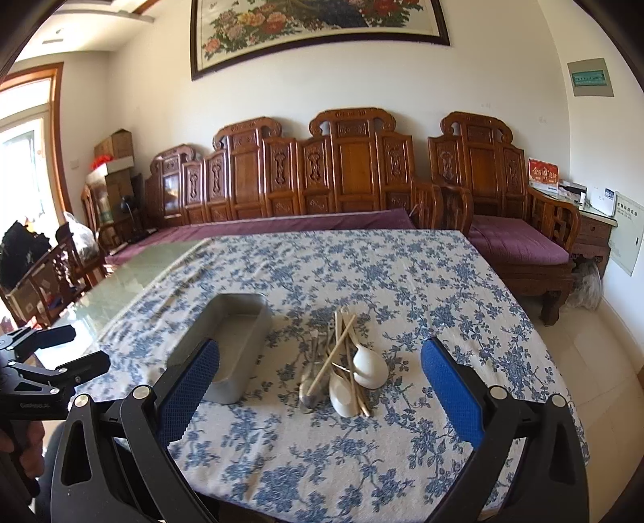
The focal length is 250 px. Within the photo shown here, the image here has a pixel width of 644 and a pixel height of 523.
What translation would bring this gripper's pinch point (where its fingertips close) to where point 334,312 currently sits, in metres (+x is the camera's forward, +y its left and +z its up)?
(0.334, -0.025, -0.041)

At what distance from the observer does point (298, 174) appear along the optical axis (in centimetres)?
143.0

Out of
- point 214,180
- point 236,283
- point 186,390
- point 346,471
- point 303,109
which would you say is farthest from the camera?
point 214,180

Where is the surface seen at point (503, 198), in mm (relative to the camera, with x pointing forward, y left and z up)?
(1182, -1139, 455)

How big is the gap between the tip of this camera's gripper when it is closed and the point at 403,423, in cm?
22.1

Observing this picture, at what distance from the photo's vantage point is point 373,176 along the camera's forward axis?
1.35m

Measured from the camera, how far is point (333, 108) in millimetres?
1288

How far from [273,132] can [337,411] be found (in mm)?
1560

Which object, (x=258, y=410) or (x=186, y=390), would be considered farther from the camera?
(x=258, y=410)

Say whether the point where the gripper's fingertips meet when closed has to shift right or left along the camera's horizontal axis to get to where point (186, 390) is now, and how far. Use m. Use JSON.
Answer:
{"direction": "left", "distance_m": 0.052}

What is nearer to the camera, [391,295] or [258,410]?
[258,410]

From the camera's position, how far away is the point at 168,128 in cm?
147.4

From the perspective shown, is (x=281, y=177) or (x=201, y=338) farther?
(x=281, y=177)

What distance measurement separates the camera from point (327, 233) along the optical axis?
84.0 centimetres

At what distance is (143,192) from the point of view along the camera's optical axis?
170.3 centimetres

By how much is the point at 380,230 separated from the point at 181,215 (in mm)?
1564

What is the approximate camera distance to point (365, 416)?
0.894ft

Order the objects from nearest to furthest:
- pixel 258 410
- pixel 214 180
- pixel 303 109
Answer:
pixel 258 410 < pixel 303 109 < pixel 214 180

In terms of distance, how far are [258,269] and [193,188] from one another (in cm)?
137.1

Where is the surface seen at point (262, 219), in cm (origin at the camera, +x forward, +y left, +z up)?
(148.6, 36.0, 32.1)

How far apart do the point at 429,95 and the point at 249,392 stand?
1.68 metres

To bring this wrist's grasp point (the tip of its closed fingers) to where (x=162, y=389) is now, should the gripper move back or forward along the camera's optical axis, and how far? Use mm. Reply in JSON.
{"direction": "back", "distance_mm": 62}

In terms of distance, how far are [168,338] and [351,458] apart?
1.352 ft

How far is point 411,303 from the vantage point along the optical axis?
0.47 meters

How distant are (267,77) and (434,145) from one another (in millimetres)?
1154

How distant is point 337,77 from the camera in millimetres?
1183

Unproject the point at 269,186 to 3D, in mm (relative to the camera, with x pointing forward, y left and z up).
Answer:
(1487, 325, 538)
